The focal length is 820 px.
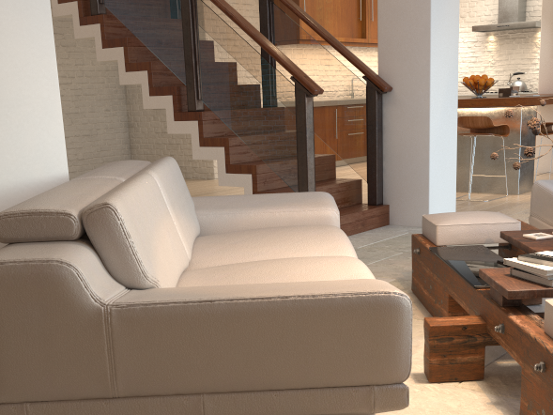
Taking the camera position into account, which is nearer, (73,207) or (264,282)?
(73,207)

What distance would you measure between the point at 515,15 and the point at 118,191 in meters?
11.1

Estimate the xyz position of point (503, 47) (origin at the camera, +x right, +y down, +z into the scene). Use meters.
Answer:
(3.48, -2.41, 12.94)

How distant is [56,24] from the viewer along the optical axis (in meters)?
10.6

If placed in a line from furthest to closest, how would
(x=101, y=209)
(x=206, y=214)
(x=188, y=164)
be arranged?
(x=188, y=164) > (x=206, y=214) > (x=101, y=209)

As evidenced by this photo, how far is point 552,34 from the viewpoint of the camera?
31.9ft

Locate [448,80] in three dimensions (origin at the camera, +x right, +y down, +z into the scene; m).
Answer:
(1.30, -0.94, 6.35)

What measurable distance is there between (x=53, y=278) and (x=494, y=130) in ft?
21.2

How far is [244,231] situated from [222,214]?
265 millimetres

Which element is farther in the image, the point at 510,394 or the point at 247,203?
the point at 247,203

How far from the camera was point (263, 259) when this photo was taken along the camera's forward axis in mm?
3241

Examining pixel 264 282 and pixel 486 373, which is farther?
pixel 486 373

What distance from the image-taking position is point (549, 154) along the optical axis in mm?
9883

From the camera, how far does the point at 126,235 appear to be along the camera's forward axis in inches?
90.3

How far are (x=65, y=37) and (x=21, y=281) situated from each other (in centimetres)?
919

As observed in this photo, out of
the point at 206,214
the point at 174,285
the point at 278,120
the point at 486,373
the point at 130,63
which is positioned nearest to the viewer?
the point at 174,285

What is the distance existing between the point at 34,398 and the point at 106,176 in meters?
1.28

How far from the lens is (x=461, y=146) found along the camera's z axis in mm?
8308

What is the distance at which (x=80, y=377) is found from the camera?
6.79 ft

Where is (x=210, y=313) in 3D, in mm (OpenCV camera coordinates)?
(-167, 267, 2058)

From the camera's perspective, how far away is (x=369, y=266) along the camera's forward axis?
16.2 feet

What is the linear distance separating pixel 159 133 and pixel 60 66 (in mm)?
1485

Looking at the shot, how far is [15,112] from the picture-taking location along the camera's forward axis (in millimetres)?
3424
